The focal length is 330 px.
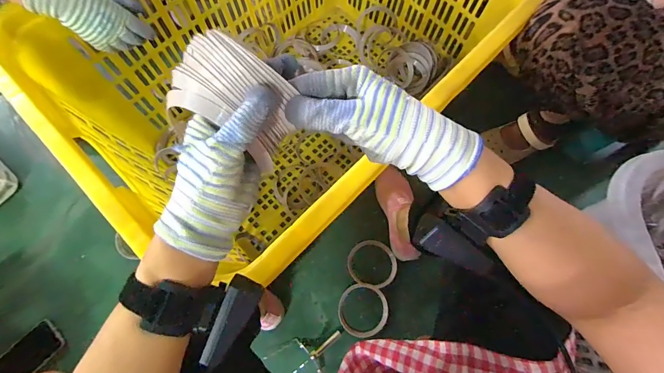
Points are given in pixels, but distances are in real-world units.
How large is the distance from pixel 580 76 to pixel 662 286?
37.0cm

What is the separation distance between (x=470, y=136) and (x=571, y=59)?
0.376m

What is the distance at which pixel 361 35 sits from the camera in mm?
1004

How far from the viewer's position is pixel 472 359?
0.361m

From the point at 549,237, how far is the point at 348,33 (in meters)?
0.907

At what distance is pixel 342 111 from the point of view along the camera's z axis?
0.810ft

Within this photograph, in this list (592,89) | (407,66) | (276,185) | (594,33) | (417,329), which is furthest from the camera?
(407,66)

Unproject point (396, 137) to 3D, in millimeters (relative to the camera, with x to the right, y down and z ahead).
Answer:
(49, -37, 247)

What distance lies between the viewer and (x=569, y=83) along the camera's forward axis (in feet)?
1.710

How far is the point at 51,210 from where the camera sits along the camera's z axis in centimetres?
80.4

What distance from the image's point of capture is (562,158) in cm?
90.1

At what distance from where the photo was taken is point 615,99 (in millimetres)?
546

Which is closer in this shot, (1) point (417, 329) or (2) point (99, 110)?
(2) point (99, 110)

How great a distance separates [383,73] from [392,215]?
0.466m

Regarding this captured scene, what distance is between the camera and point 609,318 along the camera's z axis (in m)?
0.261

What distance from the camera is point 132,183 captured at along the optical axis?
48.8 cm

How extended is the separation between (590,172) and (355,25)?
2.617ft

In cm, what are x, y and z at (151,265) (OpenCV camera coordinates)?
(-13.2, 5.8, 23.9)

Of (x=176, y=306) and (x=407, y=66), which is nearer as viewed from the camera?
(x=176, y=306)

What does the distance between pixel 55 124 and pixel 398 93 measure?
47.2 cm

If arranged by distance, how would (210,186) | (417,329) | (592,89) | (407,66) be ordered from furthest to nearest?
1. (407,66)
2. (417,329)
3. (592,89)
4. (210,186)

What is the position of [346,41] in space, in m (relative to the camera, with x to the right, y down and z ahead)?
(0.043, -0.444, 1.000)
